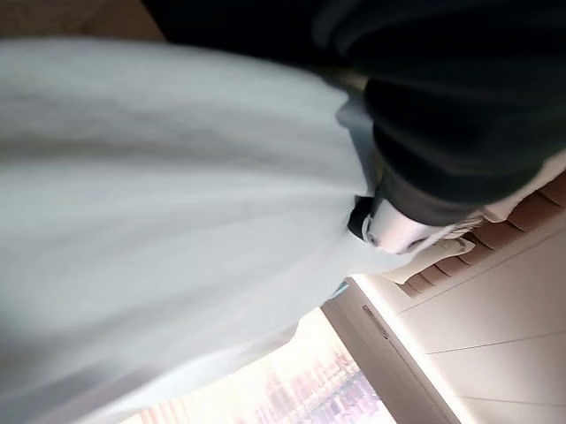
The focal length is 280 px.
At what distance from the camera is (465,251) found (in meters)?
1.12
